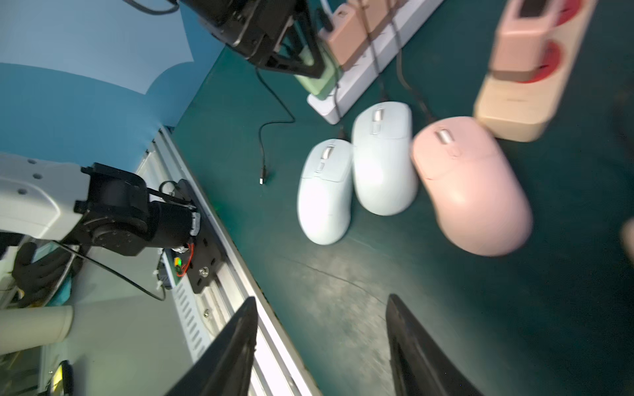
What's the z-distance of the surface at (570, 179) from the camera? Its depth is about 16.6 cm.
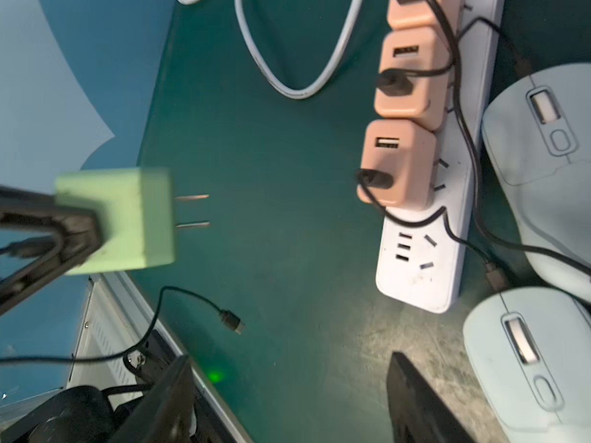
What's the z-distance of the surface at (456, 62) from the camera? Its depth is about 16.8 cm.
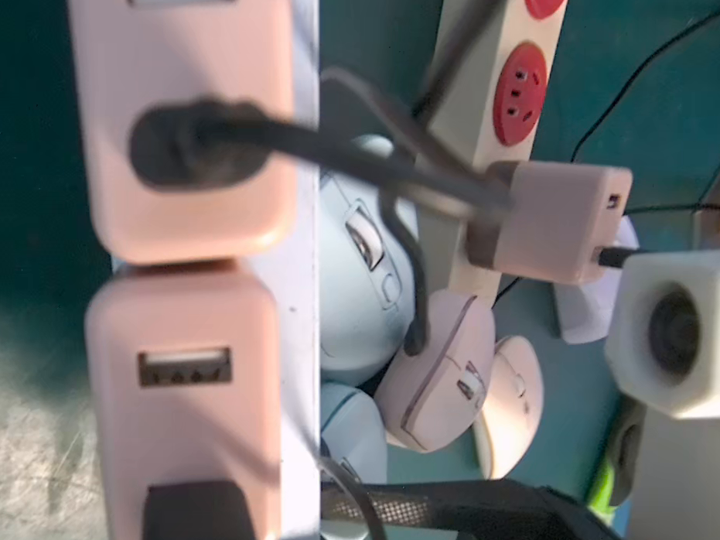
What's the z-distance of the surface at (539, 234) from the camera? Its depth is about 23.3 cm.
